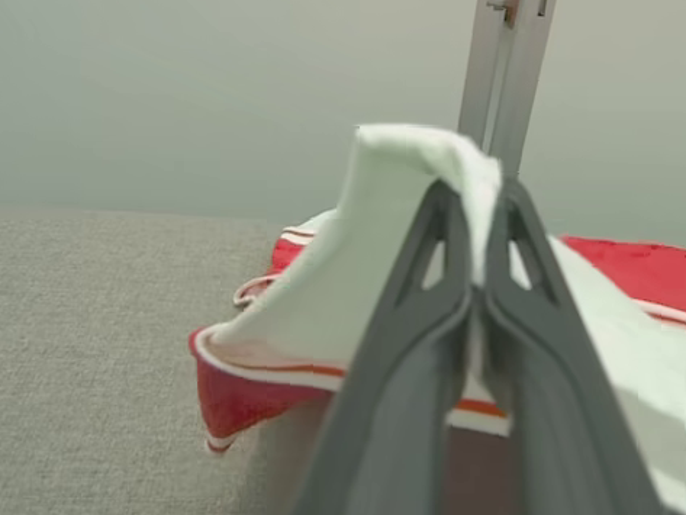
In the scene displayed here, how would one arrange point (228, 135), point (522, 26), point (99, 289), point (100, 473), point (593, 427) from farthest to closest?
1. point (228, 135)
2. point (522, 26)
3. point (99, 289)
4. point (100, 473)
5. point (593, 427)

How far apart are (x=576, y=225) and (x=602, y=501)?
0.812 metres

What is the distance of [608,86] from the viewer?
0.737m

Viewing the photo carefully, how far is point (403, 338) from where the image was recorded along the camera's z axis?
7.7 centimetres

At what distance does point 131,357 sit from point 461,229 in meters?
0.290

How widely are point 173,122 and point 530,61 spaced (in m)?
0.384

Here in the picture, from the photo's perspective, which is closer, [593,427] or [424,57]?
[593,427]

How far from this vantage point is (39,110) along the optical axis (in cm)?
75.2

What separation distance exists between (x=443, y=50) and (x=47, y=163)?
0.432m

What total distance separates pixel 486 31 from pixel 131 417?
21.55 inches

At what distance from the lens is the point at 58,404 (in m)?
0.328

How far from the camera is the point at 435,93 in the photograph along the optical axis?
0.747 meters

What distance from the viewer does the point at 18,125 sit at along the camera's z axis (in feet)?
2.495

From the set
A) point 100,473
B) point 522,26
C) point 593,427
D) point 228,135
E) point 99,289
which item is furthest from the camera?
point 228,135

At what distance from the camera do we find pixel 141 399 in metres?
0.331

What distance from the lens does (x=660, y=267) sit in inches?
17.23

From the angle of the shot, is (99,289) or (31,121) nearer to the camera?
(99,289)

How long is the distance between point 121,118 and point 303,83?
19.1 centimetres

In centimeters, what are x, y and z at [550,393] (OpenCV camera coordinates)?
(2.1, 1.4, 7.0)

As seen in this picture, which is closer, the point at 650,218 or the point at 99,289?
the point at 99,289

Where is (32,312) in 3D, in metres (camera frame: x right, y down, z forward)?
(-0.152, 0.026, 0.381)

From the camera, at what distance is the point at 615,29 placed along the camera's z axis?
70.2 centimetres

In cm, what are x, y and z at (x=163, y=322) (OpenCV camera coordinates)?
(-8.8, 3.1, 37.7)
